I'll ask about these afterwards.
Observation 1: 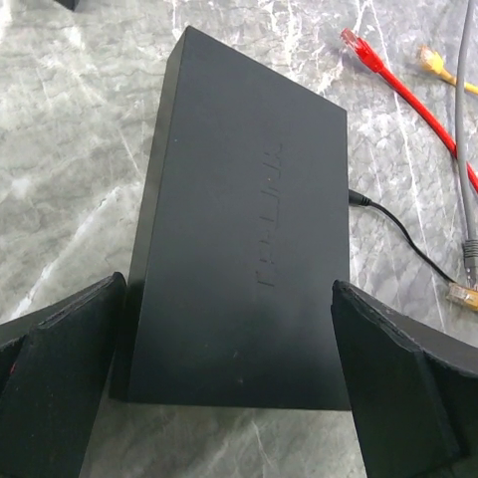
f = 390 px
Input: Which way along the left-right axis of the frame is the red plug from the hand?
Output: right
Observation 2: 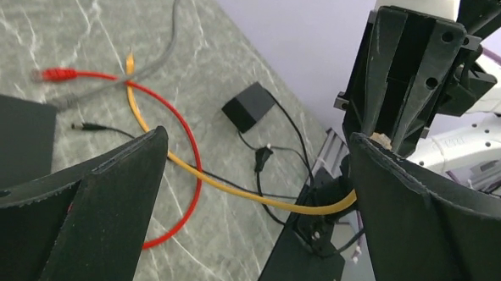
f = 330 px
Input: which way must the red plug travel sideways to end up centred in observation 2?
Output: right
